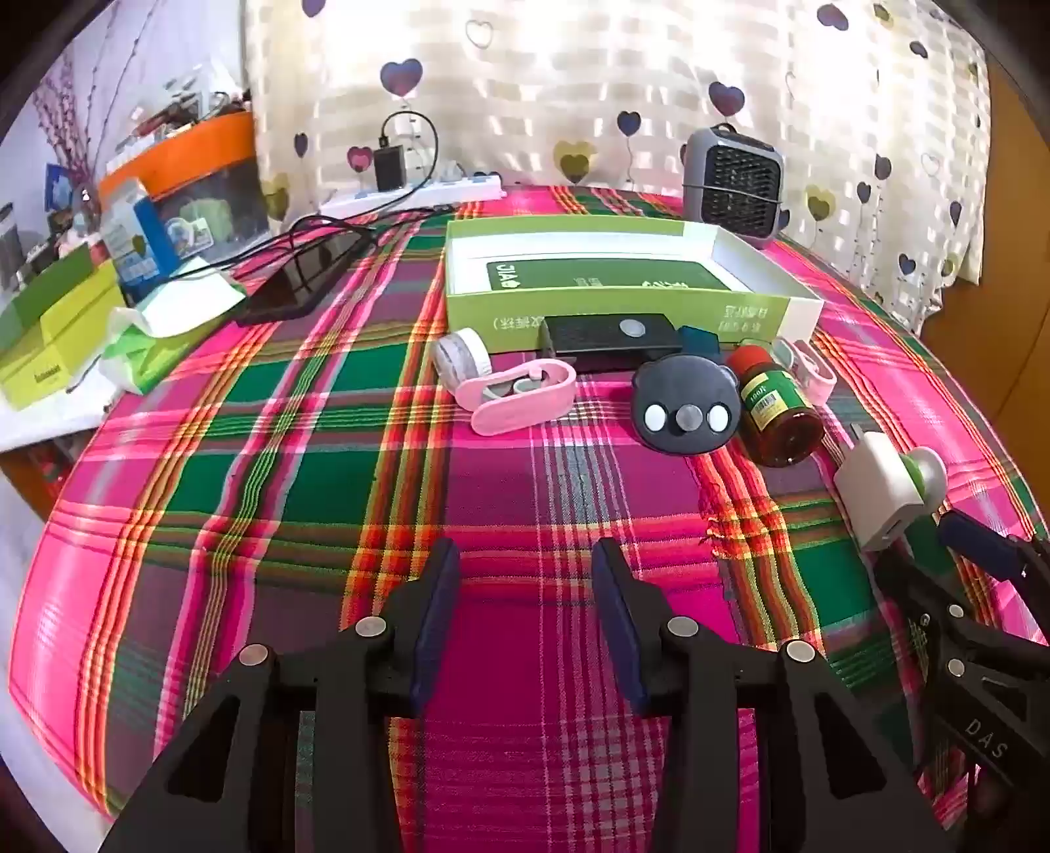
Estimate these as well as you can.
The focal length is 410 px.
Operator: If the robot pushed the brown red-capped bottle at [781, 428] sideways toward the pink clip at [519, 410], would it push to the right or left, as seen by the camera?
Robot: left
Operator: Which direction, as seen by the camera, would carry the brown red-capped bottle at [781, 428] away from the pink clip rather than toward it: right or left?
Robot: right
